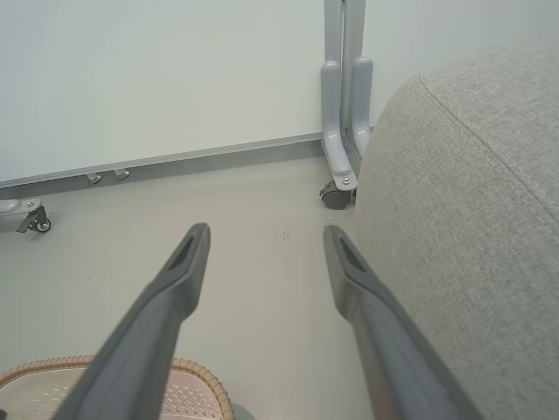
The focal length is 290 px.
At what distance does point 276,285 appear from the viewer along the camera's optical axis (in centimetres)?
50.0

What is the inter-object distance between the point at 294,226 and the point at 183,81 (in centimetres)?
38.8

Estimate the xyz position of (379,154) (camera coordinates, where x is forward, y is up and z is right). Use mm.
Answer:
(300, 56, 102)

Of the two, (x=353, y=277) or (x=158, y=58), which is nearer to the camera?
(x=353, y=277)

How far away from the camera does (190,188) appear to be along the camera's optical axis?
0.72 meters

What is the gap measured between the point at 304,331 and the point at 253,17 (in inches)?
22.08

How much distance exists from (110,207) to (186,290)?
2.450 ft

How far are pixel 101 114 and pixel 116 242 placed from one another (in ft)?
0.98

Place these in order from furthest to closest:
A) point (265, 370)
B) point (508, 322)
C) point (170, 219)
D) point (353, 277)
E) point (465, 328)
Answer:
point (170, 219)
point (265, 370)
point (465, 328)
point (508, 322)
point (353, 277)

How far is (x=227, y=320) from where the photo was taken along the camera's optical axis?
46.3cm

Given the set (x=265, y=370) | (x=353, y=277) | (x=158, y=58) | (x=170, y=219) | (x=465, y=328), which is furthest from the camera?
(x=170, y=219)

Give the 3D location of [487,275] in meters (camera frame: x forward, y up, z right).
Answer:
(0.158, -0.035, 0.110)

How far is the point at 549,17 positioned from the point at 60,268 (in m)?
1.12

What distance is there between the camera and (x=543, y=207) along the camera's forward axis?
0.484 feet

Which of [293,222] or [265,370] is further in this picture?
[293,222]

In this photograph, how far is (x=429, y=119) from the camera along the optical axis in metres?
0.24

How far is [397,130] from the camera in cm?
27.2

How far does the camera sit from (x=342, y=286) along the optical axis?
0.09 metres

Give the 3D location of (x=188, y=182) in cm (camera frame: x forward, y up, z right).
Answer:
(74.3, 7.4, -24.2)

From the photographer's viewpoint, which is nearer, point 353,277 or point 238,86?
point 353,277

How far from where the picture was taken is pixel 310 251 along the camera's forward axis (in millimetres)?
543

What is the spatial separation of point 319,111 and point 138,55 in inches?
15.87

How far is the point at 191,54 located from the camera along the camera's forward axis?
21.89 inches
